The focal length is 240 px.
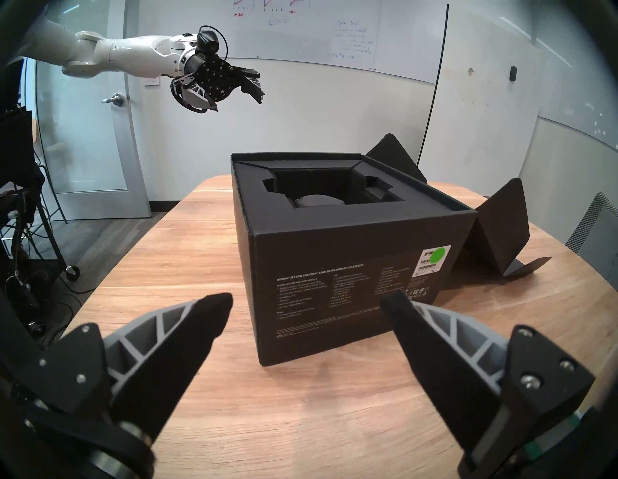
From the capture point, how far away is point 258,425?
6.85 inches

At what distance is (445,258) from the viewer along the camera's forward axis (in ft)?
0.741

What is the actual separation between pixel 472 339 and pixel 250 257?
12.7cm

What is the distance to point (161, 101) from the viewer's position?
1.595 m

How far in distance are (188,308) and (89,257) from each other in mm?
1962

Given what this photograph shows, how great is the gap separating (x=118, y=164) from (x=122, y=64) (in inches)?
66.50

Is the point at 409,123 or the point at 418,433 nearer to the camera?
the point at 418,433

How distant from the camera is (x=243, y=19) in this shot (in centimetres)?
139.2

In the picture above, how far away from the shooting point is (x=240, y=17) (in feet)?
4.533

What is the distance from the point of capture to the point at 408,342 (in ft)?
0.281

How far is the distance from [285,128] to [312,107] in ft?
0.883

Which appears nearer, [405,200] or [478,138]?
[405,200]

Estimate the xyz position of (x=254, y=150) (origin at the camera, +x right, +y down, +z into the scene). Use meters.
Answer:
(-0.422, -0.675, 1.883)

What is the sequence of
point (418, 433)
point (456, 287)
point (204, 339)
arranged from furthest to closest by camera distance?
point (456, 287) > point (418, 433) > point (204, 339)

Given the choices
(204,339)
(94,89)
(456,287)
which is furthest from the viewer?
(94,89)

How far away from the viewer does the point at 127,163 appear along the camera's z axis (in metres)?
1.659

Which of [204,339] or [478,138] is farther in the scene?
[478,138]

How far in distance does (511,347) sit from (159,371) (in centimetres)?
10.2

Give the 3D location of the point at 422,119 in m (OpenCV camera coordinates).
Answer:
(1.016, -0.983, 1.922)

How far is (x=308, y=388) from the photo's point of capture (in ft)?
0.675

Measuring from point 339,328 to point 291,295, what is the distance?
7.9 centimetres

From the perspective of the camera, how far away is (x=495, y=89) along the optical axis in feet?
5.102

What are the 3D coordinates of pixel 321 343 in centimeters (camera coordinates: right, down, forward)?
(1.5, 11.2, 23.1)
